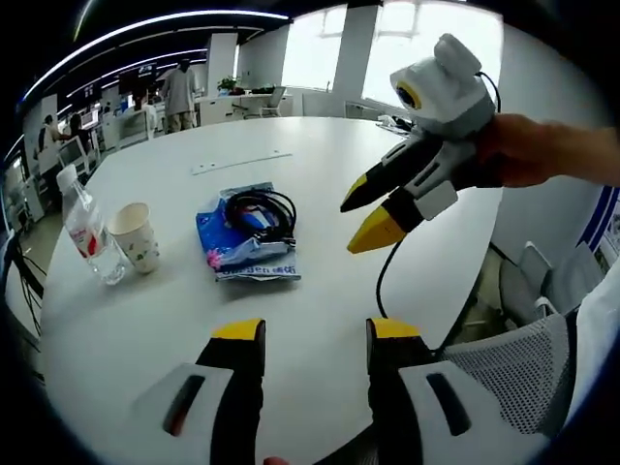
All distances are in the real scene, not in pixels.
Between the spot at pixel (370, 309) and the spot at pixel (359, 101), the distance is 313 cm.
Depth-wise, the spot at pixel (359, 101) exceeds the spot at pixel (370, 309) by 231 cm.
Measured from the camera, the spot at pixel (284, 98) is 299 cm away.
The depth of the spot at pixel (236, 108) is 306 cm.
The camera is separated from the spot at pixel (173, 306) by 19 cm.
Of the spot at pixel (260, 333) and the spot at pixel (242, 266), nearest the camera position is the spot at pixel (260, 333).
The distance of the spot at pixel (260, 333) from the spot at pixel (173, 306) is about 18 cm.
